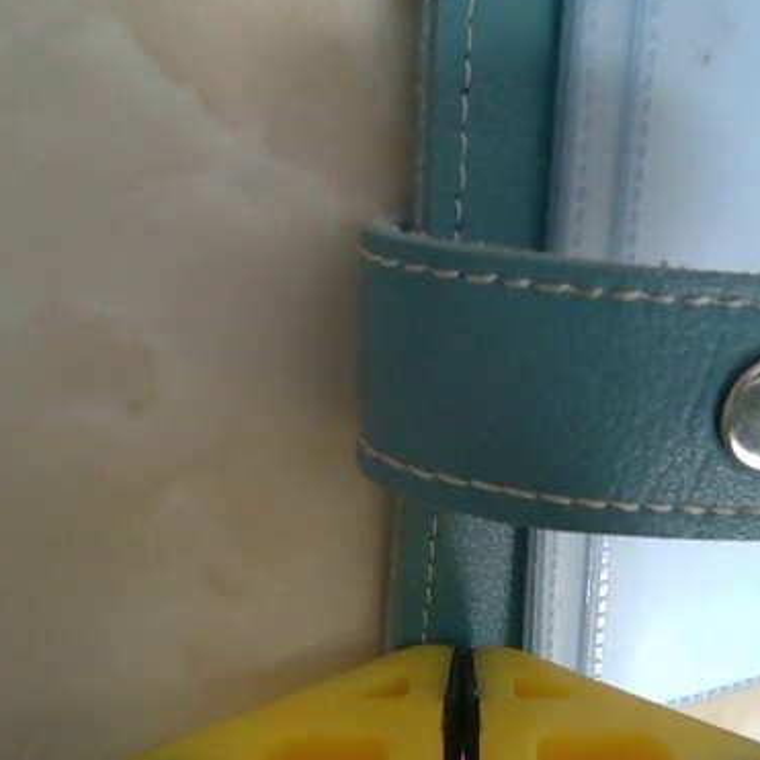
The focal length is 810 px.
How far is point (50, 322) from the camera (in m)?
0.07
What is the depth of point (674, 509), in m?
0.07
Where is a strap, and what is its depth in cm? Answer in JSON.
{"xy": [545, 392], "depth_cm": 6.2}
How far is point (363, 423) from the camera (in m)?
0.07
